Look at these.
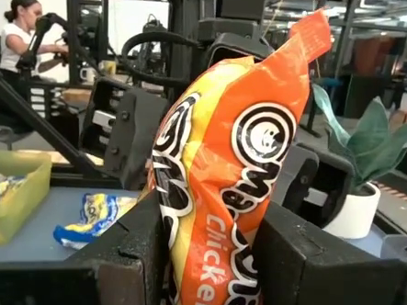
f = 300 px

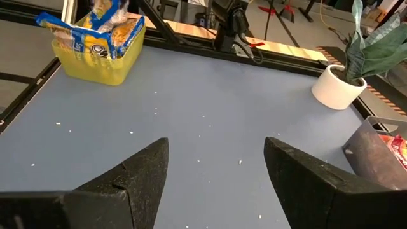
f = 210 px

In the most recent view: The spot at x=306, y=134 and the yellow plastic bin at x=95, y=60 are 16.6 in apart.
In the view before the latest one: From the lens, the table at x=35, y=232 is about 15.9 in away.
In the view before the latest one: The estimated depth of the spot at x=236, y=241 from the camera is 3.0 in.
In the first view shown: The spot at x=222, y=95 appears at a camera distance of 2.9 in.
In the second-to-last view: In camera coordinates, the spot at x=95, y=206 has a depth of 16.8 in.
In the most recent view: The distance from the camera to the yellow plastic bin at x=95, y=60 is 13.9 in.
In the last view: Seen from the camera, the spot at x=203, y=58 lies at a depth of 21.0 in.
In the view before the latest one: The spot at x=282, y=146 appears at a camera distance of 3.0 in.
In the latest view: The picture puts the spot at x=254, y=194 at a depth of 12.2 in.
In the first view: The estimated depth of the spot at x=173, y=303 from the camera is 3.2 in.
